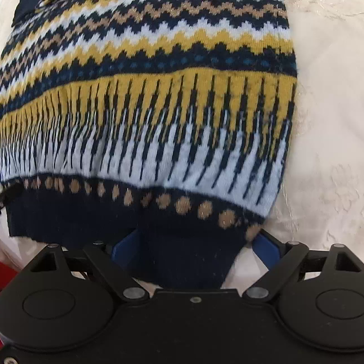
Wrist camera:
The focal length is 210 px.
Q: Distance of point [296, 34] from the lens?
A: roughly 4.0 in
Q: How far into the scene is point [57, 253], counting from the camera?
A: roughly 3.1 in
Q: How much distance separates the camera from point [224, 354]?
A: roughly 1.4 in
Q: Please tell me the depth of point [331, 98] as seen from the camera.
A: roughly 3.9 in
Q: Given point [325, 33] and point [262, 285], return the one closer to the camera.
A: point [262, 285]
